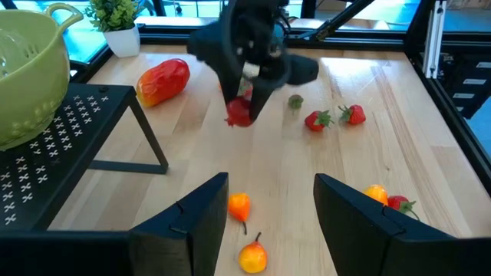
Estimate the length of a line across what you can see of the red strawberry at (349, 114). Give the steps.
True size ≈ 3.5 cm
Endpoints: (341, 115), (363, 113)
Size in pixels = sqrt((363 - 341)^2 + (115 - 113)^2) = 22 px
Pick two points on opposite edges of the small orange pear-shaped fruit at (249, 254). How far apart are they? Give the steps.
True size ≈ 3.0 cm
Endpoints: (238, 258), (265, 250)
Size in pixels = sqrt((265 - 238)^2 + (258 - 250)^2) = 28 px
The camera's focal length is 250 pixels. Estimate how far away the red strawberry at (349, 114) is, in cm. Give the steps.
Distance = focal length * true size / size in pixels = 250 * 3.5 / 22 = 39.8 cm
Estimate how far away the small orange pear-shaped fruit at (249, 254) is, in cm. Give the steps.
Distance = focal length * true size / size in pixels = 250 * 3.0 / 28 = 26.8 cm
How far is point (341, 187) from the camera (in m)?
0.089
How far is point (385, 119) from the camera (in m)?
0.436
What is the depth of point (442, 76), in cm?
61.9
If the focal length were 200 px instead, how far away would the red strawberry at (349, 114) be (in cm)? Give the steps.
Distance = focal length * true size / size in pixels = 200 * 3.5 / 22 = 31.8 cm
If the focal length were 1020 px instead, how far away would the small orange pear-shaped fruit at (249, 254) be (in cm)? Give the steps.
Distance = focal length * true size / size in pixels = 1020 * 3.0 / 28 = 109.3 cm
